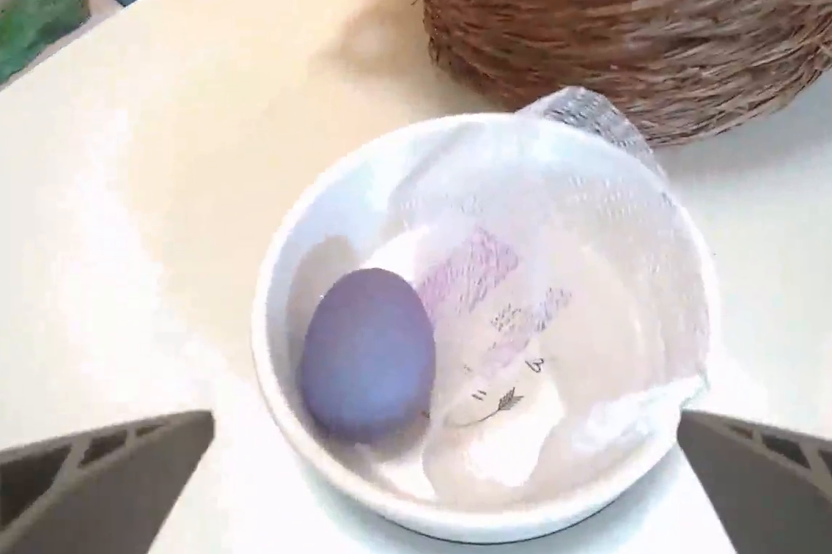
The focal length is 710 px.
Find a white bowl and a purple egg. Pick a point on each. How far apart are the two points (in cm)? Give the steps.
White bowl: at (630, 360), depth: about 21.3 cm
Purple egg: at (369, 349), depth: about 20.9 cm
Difference across the image: about 7.8 cm
Depth difference = 21.3 - 20.9 = 0.4 cm
Straight-line distance = sqrt(difference across the image^2 + depth difference^2) = sqrt(7.8^2 + 0.4^2) = 7.8 cm
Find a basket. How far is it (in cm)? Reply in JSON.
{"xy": [695, 1], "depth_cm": 23.3}
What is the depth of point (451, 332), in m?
0.243
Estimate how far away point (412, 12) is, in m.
0.372
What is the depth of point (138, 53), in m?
0.373
